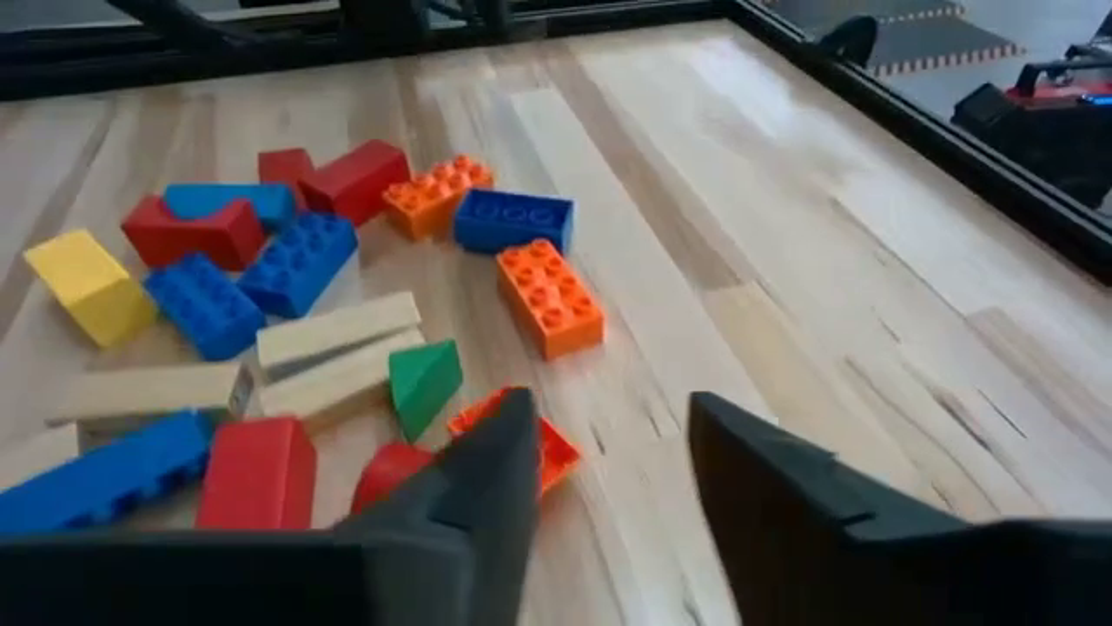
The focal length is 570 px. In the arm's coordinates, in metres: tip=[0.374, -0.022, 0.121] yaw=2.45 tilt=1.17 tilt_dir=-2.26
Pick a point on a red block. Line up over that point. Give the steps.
Red block: pixel (261, 477)
Spot straight below the gripper: below the picture
Gap right in the picture ~ -0.121 m
Gap up in the picture ~ 0.041 m
Picture right, in the arm's axes = (cos(yaw), sin(yaw)) = (cos(2.45), sin(2.45)) = (-0.770, 0.638)
Picture up, in the arm's axes = (-sin(yaw), cos(yaw)) = (-0.638, -0.770)
Move = gap right * picture right + gap up * picture up = -0.121 * (-0.770, 0.638) + 0.041 * (-0.638, -0.770) = (0.067, -0.109) m
Target = tip + move = (0.374, -0.022) + (0.067, -0.109) = (0.441, -0.131) m
Distance to move = sqrt(0.067**2 + (-0.109)**2) = 0.128 m
Lined up before moving (within 0.02 m)? 0.128 >= 0.02, so no
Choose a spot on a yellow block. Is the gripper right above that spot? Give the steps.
Yellow block: pixel (98, 293)
Spot straight below the gripper: below the picture
Gap right in the picture ~ -0.236 m
Gap up in the picture ~ 0.137 m
Picture right, in the arm's axes = (cos(yaw), sin(yaw)) = (cos(2.45), sin(2.45)) = (-0.770, 0.638)
Picture up, in the arm's axes = (-sin(yaw), cos(yaw)) = (-0.638, -0.770)
Move = gap right * picture right + gap up * picture up = -0.236 * (-0.770, 0.638) + 0.137 * (-0.638, -0.770) = (0.094, -0.256) m
Target = tip + move = (0.374, -0.022) + (0.094, -0.256) = (0.468, -0.278) m
Distance to move = sqrt(0.094**2 + (-0.256)**2) = 0.273 m
Lined up (within 0.02 m)? 0.273 >= 0.02, so no
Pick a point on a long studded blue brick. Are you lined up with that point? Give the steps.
Long studded blue brick: pixel (79, 496)
Spot straight below the gripper: below the picture
Gap right in the picture ~ -0.182 m
Gap up in the picture ~ 0.033 m
Picture right, in the arm's axes = (cos(yaw), sin(yaw)) = (cos(2.45), sin(2.45)) = (-0.770, 0.638)
Picture up, in the arm's axes = (-sin(yaw), cos(yaw)) = (-0.638, -0.770)
Move = gap right * picture right + gap up * picture up = -0.182 * (-0.770, 0.638) + 0.033 * (-0.638, -0.770) = (0.119, -0.142) m
Target = tip + move = (0.374, -0.022) + (0.119, -0.142) = (0.493, -0.164) m
Distance to move = sqrt(0.119**2 + (-0.142)**2) = 0.185 m
Lined up (within 0.02 m)? 0.185 >= 0.02, so no
